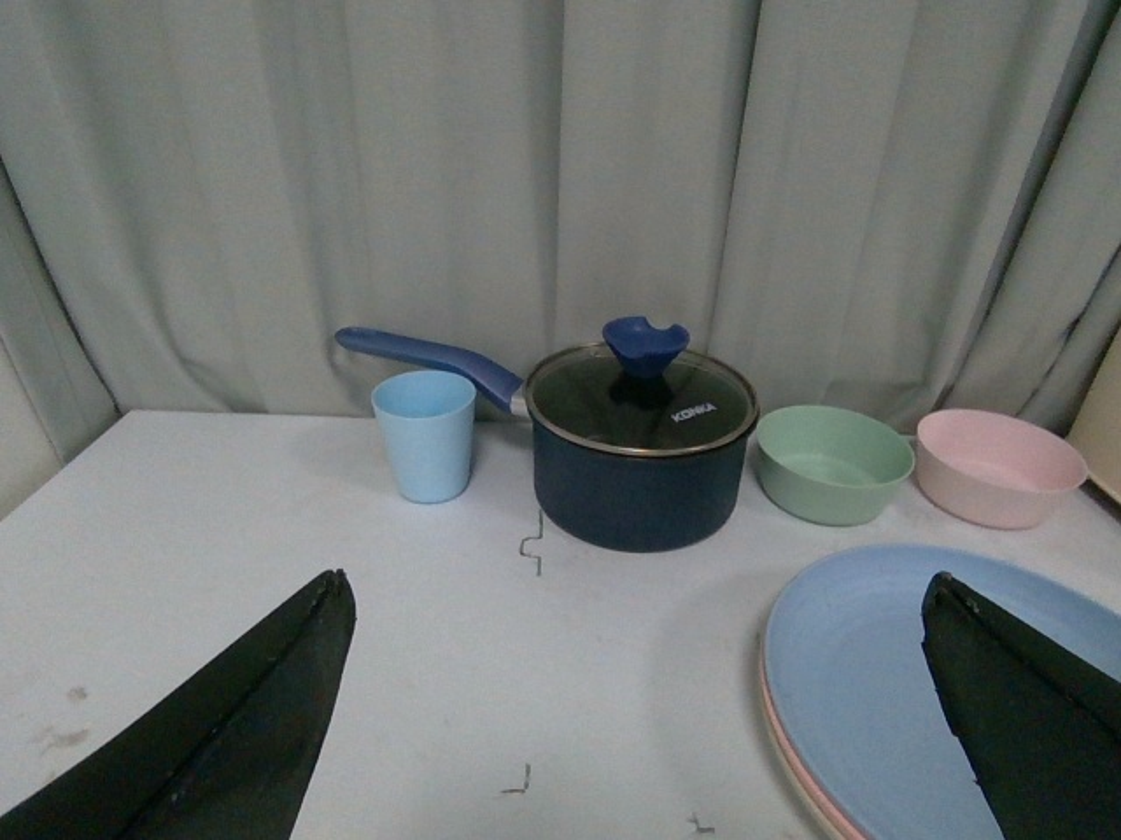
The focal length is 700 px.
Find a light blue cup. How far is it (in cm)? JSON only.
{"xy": [403, 403], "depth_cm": 54.8}
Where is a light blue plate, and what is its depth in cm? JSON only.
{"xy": [846, 727], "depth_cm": 36.8}
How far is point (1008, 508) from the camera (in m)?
0.519
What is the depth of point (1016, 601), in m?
0.432
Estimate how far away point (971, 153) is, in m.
0.501
